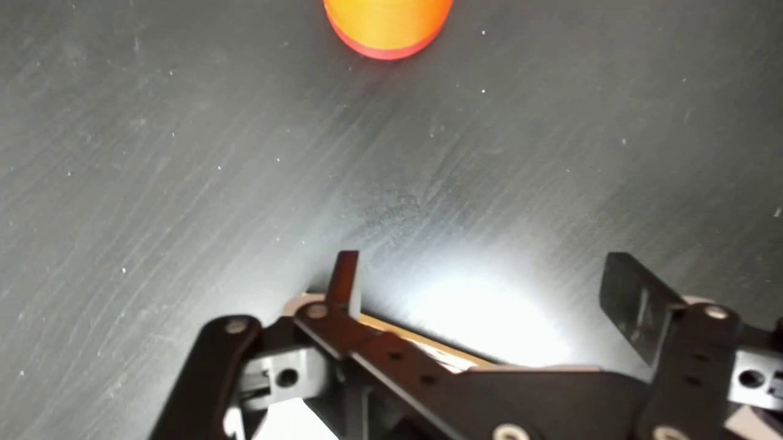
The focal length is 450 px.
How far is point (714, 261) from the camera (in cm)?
29.2
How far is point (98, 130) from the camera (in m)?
0.271
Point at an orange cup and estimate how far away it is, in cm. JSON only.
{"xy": [387, 28], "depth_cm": 23.7}
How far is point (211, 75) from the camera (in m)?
0.272
